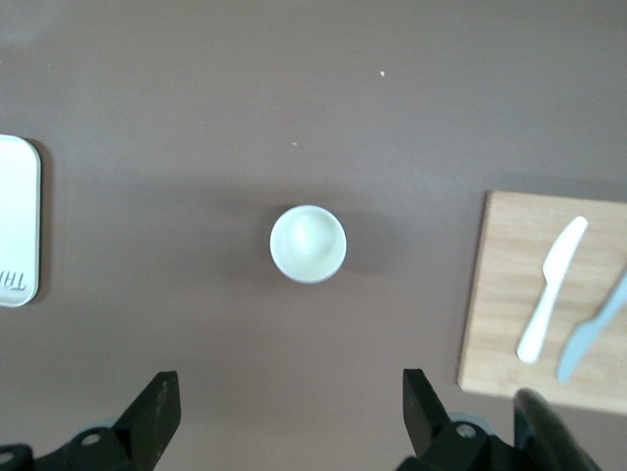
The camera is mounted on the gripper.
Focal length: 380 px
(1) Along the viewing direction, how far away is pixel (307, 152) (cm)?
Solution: approximately 44.5 centimetres
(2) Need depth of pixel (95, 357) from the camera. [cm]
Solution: approximately 50.5 centimetres
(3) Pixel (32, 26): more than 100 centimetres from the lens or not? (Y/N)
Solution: N
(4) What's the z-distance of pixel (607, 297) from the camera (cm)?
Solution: approximately 42.1 centimetres
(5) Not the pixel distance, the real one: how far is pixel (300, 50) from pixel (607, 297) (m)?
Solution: approximately 0.445 metres
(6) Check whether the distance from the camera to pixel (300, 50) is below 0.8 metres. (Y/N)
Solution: Y
